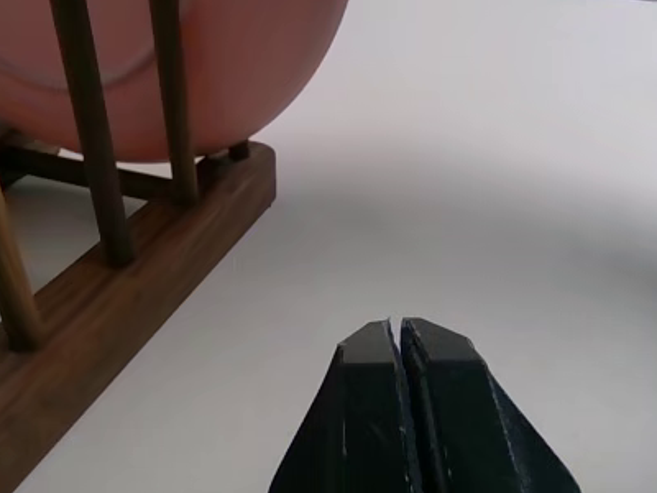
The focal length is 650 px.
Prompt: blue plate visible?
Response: no

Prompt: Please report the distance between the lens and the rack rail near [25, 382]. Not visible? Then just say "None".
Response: 5.6 inches

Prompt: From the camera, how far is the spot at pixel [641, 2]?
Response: 22.4 inches

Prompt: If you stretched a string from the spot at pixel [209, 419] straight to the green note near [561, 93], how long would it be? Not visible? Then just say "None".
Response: None

